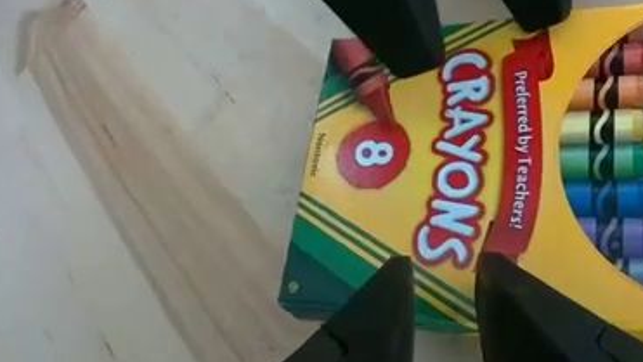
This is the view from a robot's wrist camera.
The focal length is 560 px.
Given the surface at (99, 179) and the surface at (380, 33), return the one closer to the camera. surface at (380, 33)
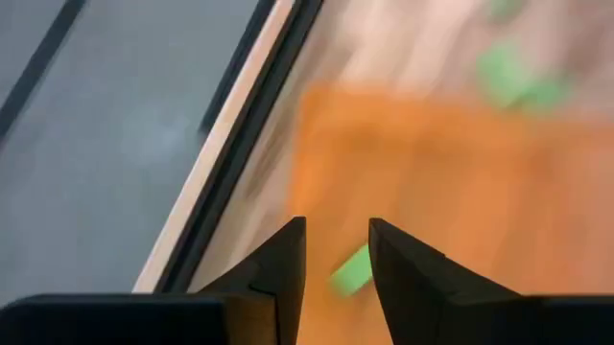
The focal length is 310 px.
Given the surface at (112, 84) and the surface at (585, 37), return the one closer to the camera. surface at (585, 37)
